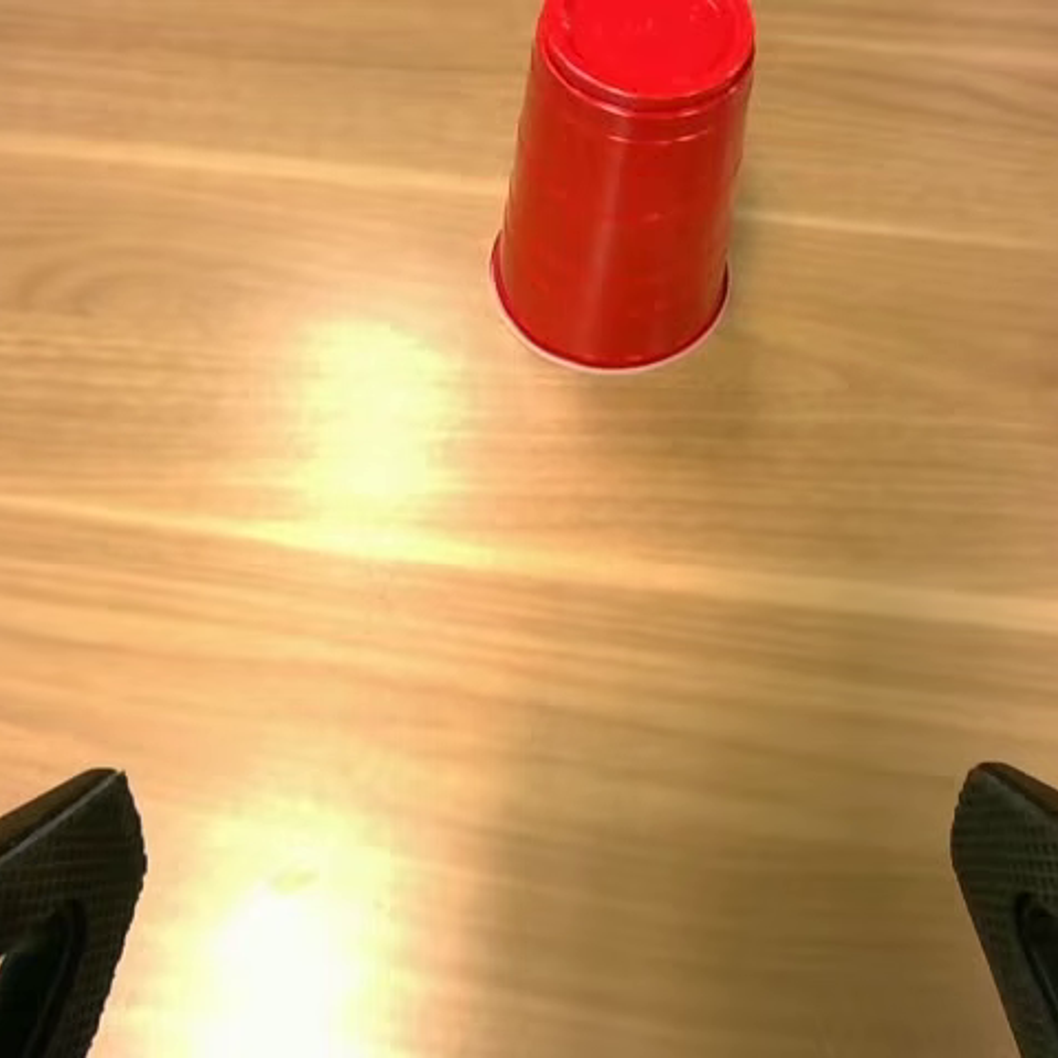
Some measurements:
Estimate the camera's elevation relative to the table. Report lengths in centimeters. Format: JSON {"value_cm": 28.4}
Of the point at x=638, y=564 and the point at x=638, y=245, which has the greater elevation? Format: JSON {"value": "point at x=638, y=245"}
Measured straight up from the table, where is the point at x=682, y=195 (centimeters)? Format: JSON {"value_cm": 7.7}
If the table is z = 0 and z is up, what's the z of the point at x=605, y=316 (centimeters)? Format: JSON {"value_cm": 2.6}
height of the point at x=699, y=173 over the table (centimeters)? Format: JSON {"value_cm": 8.4}
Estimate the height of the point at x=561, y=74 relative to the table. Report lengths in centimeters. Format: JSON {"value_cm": 10.7}
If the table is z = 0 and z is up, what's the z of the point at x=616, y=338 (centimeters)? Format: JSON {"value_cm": 1.6}
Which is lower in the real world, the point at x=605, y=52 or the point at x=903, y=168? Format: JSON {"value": "point at x=903, y=168"}
